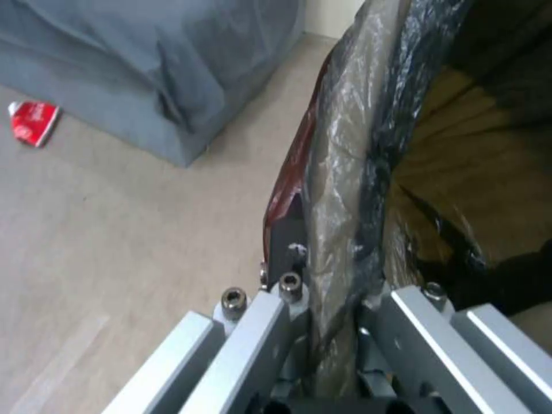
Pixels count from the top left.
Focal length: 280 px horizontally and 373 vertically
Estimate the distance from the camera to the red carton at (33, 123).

86.3 centimetres or so.

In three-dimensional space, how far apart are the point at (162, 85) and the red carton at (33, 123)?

About 59.9 centimetres apart.

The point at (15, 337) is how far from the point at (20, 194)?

About 35.0 centimetres, straight-line.

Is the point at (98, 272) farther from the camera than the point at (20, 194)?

No

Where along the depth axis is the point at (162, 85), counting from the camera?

Depth: 56.7 centimetres.

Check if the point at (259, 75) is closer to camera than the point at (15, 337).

No

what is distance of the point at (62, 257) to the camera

The depth is 60.6 centimetres.

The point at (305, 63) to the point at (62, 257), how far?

The distance is about 88.5 centimetres.

